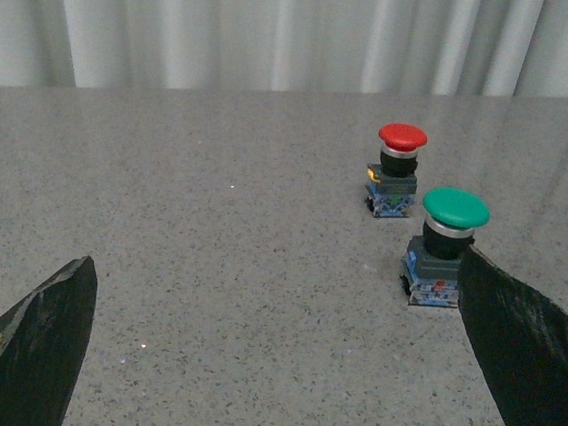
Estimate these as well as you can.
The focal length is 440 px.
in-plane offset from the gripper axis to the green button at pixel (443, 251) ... right by 0.12 meters / down by 0.11 meters
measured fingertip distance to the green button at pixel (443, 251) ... 0.21 meters
